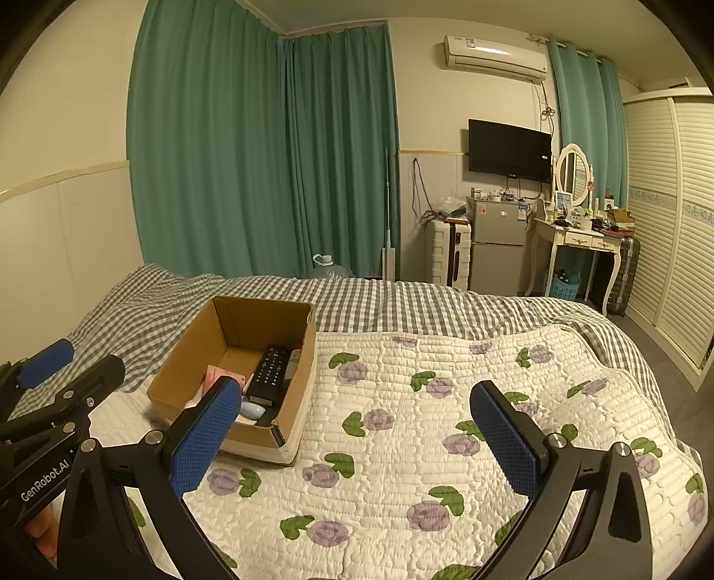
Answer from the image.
dist the spot at pixel (259, 180) to the spot at pixel (539, 254), in m? Number only.

2.08

The spot at pixel (353, 255) is how far from the camera, in m? Number only.

2.25

Depth of the spot at pixel (259, 180) from the viewer, in m? Number only.

1.71

I want to know how far the spot at pixel (286, 531) is from the spot at pixel (299, 250). (Unit: m) Number only.

2.21

